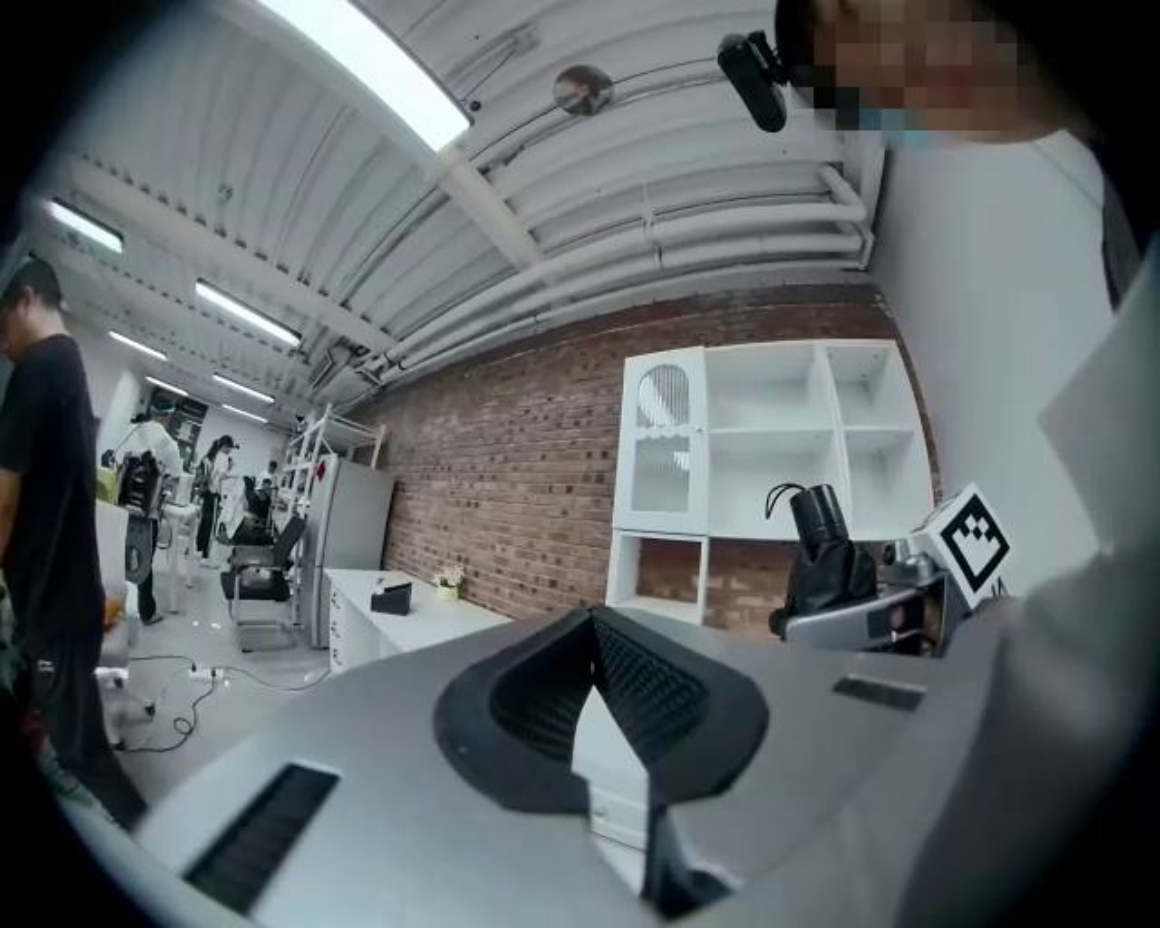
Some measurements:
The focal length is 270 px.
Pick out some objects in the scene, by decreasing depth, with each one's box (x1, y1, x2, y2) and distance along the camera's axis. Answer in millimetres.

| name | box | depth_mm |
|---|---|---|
| silver refrigerator | [299, 455, 395, 647] | 1679 |
| small potted flower | [433, 566, 464, 602] | 1369 |
| white desk | [324, 569, 508, 674] | 1173 |
| black box | [370, 582, 411, 616] | 996 |
| white shelf cabinet | [709, 428, 843, 540] | 933 |
| white shelf cabinet | [705, 343, 834, 433] | 924 |
| white shelf cabinet | [605, 529, 709, 625] | 883 |
| white shelf cabinet | [614, 348, 709, 535] | 837 |
| white metal rack | [605, 341, 933, 624] | 799 |

